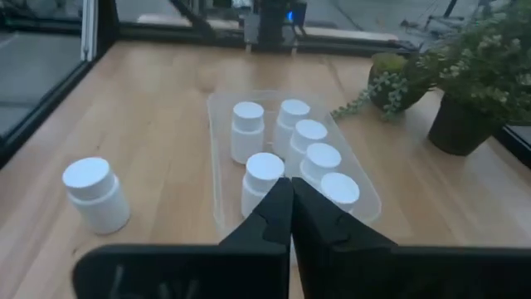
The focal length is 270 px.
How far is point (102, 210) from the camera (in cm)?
23.8
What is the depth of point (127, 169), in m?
0.323
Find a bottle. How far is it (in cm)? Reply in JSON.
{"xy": [91, 182], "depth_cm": 21.9}
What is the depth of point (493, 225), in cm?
31.5
